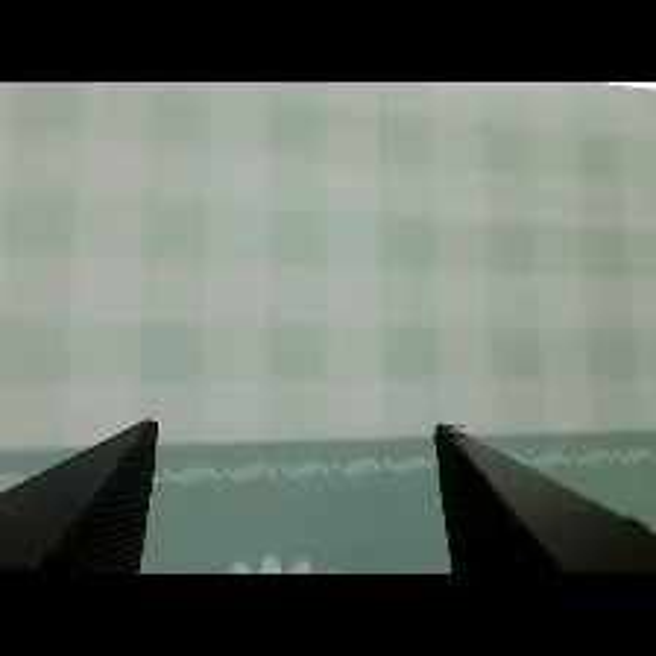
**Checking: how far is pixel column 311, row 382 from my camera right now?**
44 cm

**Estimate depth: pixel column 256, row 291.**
44 cm

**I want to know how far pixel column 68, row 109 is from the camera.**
42 cm

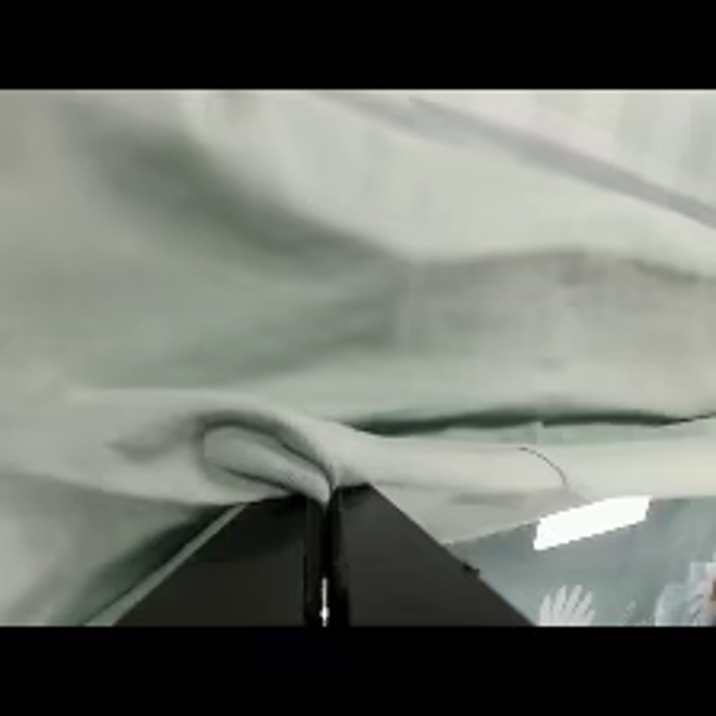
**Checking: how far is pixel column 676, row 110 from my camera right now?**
44 cm

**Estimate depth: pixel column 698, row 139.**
46 cm

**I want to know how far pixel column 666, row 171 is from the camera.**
45 cm

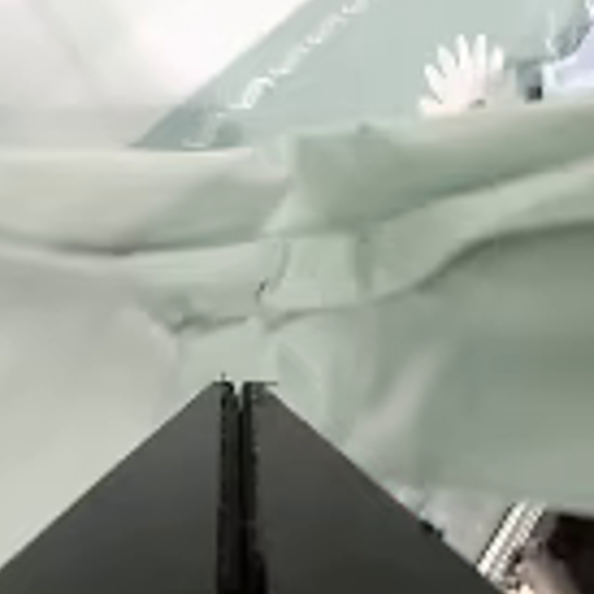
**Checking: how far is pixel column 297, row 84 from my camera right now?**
52 cm

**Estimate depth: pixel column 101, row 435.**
43 cm

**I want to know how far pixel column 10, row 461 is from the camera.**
40 cm

